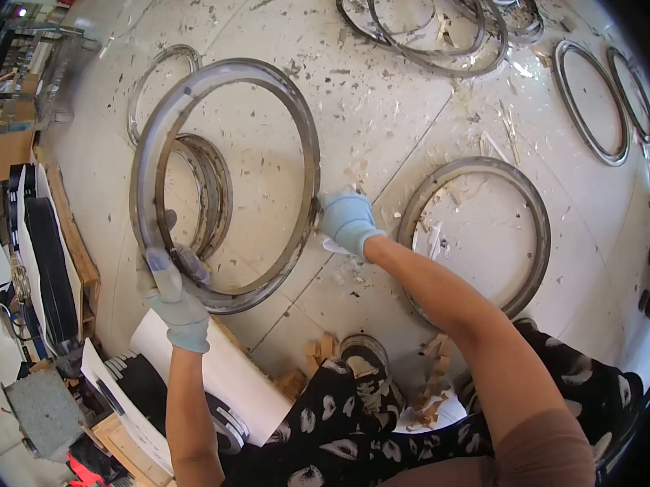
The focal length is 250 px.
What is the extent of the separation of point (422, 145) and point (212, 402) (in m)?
0.787

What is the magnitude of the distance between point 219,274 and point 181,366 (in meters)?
0.378

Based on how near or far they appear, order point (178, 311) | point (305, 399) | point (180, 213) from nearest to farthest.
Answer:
1. point (178, 311)
2. point (305, 399)
3. point (180, 213)

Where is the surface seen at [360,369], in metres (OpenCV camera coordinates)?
(0.076, 0.258, 0.464)

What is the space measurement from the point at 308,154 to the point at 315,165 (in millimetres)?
29

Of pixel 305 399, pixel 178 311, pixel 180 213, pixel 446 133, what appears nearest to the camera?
pixel 178 311

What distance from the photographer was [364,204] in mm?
415

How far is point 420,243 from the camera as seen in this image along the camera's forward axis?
453 mm

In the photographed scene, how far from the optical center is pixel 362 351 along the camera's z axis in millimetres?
475

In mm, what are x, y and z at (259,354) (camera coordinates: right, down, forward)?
(-167, 293, 596)

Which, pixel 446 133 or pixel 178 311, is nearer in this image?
pixel 178 311

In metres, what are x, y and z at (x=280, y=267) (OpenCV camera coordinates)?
(-0.074, 0.040, 0.409)

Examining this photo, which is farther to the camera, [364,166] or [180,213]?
[180,213]

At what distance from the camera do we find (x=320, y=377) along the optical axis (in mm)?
347

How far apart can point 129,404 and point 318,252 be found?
66.3 cm

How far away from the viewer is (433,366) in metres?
0.484

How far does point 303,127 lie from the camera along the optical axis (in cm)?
40.3

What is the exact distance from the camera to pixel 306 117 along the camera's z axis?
39.9 centimetres

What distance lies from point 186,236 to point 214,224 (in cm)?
13.3

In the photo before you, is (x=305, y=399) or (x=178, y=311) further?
(x=305, y=399)

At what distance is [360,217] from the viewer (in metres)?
0.404

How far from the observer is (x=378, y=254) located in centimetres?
34.5

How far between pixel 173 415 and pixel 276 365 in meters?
0.389
